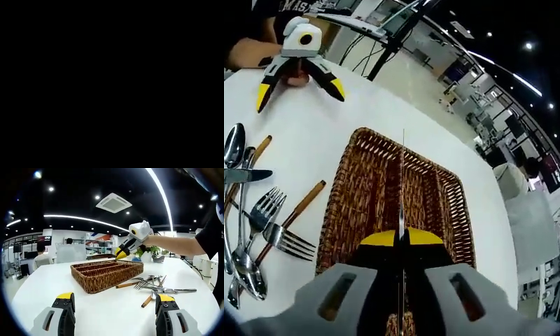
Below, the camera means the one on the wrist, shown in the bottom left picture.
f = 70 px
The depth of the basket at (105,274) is 215 mm.
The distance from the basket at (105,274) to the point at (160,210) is 3459 mm.
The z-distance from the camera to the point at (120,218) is 3321 mm.
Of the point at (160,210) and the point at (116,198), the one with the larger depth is the point at (160,210).
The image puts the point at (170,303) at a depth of 56 mm.
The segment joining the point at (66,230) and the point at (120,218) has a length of 3290 mm.
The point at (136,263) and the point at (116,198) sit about 2142 mm from each other.
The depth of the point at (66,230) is 3525 mm.
